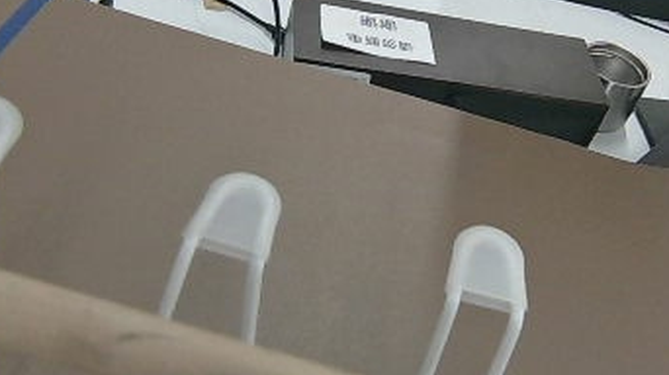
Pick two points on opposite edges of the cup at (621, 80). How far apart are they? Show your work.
True size ≈ 6.3 cm
Endpoints: (617, 45), (626, 121)
Apparent size = √((626 - 617)² + (121 - 45)²) = 77 px
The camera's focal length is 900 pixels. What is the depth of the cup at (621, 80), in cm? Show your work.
Depth = focal length · true size / apparent size = 900 · 6.3 / 77 = 73.6 cm
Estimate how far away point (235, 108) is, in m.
0.481
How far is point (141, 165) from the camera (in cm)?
43.5
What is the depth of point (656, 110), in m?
0.759
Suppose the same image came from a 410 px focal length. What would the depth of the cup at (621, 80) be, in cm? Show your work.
Depth = focal length · true size / apparent size = 410 · 6.3 / 77 = 33.5 cm
